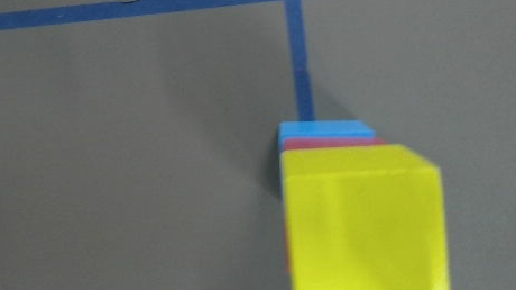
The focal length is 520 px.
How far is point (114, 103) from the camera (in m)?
0.311
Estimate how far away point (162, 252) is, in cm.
31.5
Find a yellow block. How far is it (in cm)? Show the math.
Location: (365, 205)
Opposite edges: (288, 240), (444, 228)
Size in the image = √((444 − 288)² + (240 − 228)²) = 156 px
Real size ≈ 5.1 cm
Depth = focal length × real size ÷ size in the image = 520 × 5.1 ÷ 156 = 17.0 cm
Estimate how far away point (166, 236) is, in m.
0.314
